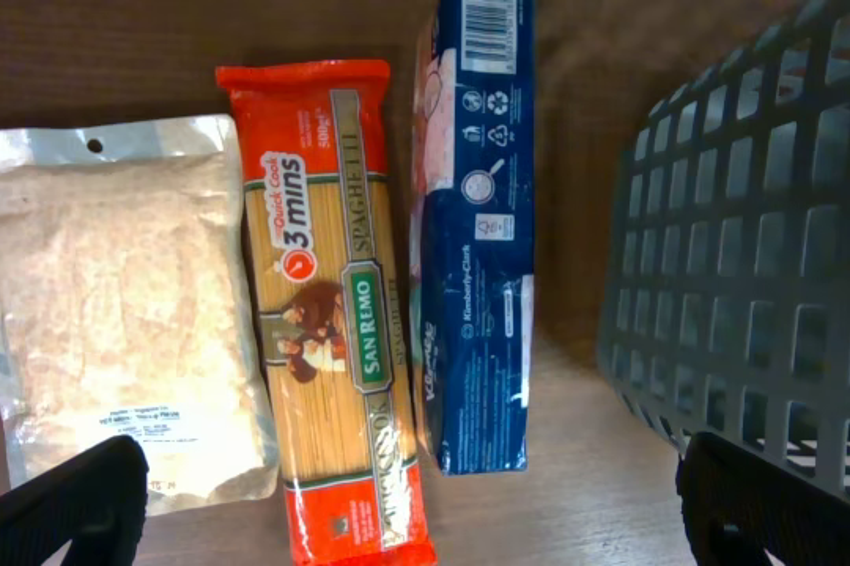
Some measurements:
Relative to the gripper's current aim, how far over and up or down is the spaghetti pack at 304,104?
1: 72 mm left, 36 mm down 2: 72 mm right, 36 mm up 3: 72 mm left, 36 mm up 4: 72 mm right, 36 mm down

3

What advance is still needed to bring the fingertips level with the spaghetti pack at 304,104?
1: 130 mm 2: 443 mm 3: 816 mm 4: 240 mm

4

